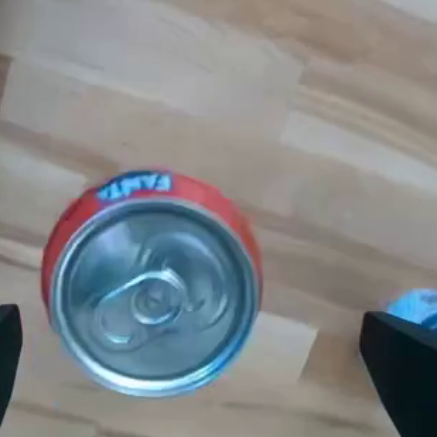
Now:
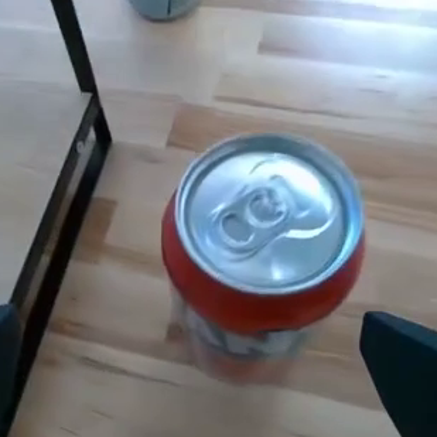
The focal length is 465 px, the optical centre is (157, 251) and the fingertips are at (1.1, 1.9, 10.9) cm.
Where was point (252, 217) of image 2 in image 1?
[138, 310]
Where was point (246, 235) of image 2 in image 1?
[129, 323]
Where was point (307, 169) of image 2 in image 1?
[207, 243]
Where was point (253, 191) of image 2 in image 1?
[141, 282]
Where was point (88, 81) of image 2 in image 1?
out of view
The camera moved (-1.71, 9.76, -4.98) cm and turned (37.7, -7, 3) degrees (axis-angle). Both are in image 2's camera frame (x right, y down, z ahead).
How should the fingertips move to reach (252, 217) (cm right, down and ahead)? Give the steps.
In image 1: (138, 310)
Lens distortion: small
Corrected for the turn = (138, 310) rotated by (-37.7, 7, -3) degrees = (216, 716)
Disparity in y = 716 - 217 = 499 px
Pixels from centre = 716 - 251 = 465 px
Depth = (focal length · move down - pixels from centre · move ahead) / disparity = (465 · 9.76 - 465 · (-4.98)) / 499 = (4538.4 - (-2315.7)) / 499 = 6854.1 / 499 = 13.7 cm
Right of the camera = (x - centre x) · depth / focal length = (252 - 157) · 13.7 / 465 = 2.8 cm
Down from the camera = (y - centre y) · depth / focal length = (217 - 251) · 13.7 / 465 = -1.0 cm
Offset = (right, down, depth) - fingertips = (2.8, -1.0, 13.7) - (1.1, 1.9, 10.9) = (1.7, -2.9, 2.8) cm
Is that point where the fingertips would close? no
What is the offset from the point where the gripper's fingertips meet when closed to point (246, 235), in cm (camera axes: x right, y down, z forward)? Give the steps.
In image 1: (129, 323)
Lens distortion: small
Corrected for the turn = (129, 323) rotated by (-37.7, 7, -3) degrees = (205, 742)
Disparity in y = 742 - 235 = 507 px
Pixels from centre = 742 - 251 = 491 px
Depth = (focal length · move down - pixels from centre · move ahead) / disparity = (465 · 9.76 - 491 · (-4.98)) / 507 = (4538.4 - (-2445.18)) / 507 = 6983.58 / 507 = 13.8 cm
Right of the camera = (x - centre x) · depth / focal length = (246 - 157) · 13.8 / 465 = 2.6 cm
Down from the camera = (y - centre y) · depth / focal length = (235 - 251) · 13.8 / 465 = -0.5 cm
Offset = (right, down, depth) - fingertips = (2.6, -0.5, 13.8) - (1.1, 1.9, 10.9) = (1.5, -2.4, 2.9) cm
Is that point where the fingertips would close? no
